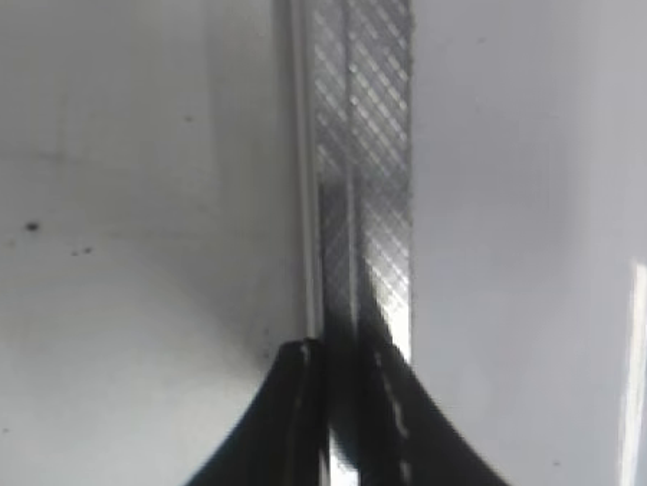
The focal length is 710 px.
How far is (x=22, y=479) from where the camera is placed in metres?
0.125

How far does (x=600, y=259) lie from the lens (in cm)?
12.6

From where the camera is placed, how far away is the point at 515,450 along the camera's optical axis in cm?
13.8

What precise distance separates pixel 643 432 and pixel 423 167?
7.2 centimetres

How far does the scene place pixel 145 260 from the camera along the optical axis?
0.117 metres

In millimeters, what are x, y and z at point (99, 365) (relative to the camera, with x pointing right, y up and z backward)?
(-38, -21, -121)

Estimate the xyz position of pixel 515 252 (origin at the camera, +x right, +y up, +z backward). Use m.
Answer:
(0.033, -0.002, -0.122)

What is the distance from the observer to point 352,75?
4.17 inches

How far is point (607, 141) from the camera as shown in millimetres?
119

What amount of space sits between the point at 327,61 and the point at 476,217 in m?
0.037

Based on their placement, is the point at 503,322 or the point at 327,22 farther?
the point at 503,322

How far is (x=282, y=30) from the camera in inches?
4.10

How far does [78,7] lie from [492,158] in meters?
0.068

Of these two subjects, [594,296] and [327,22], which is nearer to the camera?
[327,22]

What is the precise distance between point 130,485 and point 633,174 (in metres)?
0.104

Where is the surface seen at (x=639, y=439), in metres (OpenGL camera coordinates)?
(0.061, -0.038, -0.142)

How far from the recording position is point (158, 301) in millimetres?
120

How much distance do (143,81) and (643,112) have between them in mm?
82

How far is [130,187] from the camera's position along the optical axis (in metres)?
0.112

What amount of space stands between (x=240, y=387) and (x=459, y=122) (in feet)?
0.197
